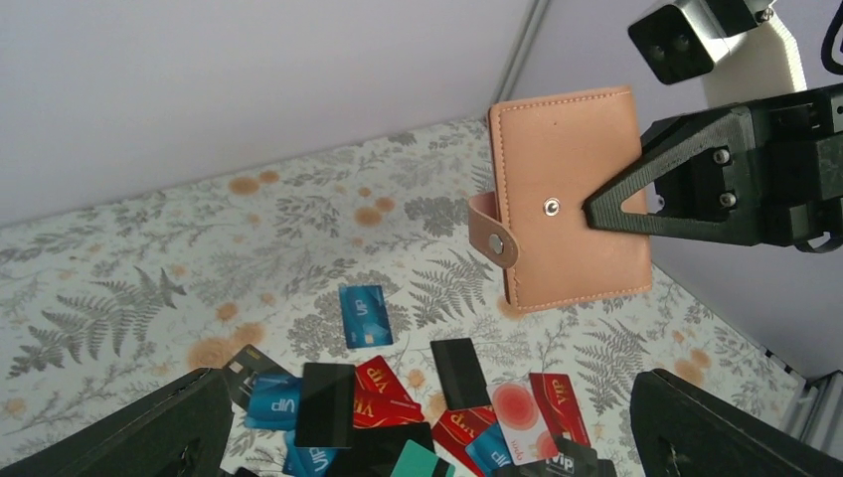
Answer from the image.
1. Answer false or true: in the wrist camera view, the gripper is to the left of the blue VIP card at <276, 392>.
False.
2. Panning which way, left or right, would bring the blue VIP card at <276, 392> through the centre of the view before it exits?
Left.
